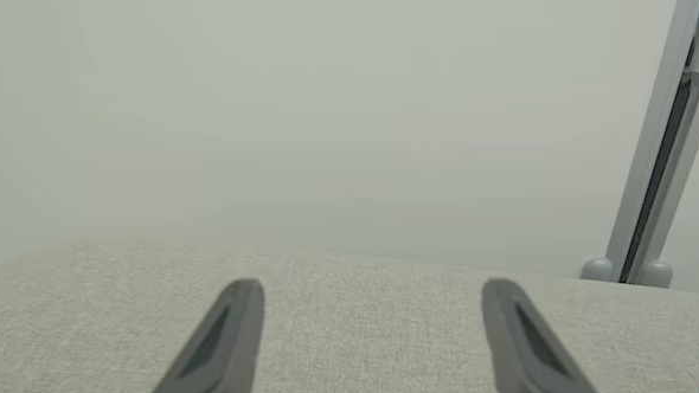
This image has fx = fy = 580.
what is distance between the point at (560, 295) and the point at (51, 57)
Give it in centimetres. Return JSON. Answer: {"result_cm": 72.7}
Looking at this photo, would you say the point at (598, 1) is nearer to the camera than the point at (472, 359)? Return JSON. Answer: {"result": false}
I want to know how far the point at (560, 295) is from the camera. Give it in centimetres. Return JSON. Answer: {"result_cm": 42.8}
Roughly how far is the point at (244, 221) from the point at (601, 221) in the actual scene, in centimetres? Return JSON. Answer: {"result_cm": 50.6}
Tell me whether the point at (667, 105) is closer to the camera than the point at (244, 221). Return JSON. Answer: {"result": true}
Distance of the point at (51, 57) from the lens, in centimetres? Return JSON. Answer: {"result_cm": 82.2}
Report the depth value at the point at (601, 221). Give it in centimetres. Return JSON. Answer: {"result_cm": 77.4}
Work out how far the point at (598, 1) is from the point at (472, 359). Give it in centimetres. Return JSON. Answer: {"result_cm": 52.8}
